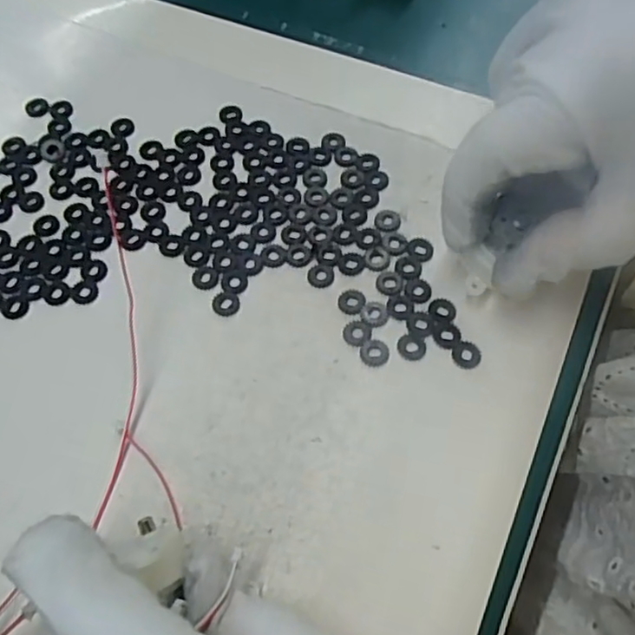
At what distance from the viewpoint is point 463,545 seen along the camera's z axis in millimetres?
212

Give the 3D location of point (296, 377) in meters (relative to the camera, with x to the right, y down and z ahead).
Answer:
(-0.008, 0.022, 0.240)

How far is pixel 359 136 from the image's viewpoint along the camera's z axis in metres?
0.292

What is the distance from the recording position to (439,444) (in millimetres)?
226

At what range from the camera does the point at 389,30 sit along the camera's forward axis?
0.328 m

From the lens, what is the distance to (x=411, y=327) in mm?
245

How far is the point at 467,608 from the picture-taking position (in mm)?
202

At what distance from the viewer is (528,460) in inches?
8.77

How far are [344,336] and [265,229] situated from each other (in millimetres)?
60

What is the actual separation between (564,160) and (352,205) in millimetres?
96

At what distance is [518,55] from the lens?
0.208 m

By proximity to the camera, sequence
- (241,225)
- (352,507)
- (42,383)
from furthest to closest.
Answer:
(241,225), (42,383), (352,507)

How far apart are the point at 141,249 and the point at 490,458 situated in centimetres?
15.9

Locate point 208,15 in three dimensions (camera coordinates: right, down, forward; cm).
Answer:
(-5.6, -15.6, 33.4)

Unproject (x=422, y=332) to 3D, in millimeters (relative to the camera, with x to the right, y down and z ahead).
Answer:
(40, 6, 245)

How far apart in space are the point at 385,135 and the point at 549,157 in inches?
4.18

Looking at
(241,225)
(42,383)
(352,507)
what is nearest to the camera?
(352,507)

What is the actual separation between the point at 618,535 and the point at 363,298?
0.484 ft

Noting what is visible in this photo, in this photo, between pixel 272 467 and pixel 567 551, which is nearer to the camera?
pixel 272 467

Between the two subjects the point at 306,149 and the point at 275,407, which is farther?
the point at 306,149

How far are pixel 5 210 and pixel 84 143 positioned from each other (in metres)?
0.046

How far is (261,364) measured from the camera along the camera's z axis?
0.243 meters

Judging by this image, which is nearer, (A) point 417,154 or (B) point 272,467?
(B) point 272,467
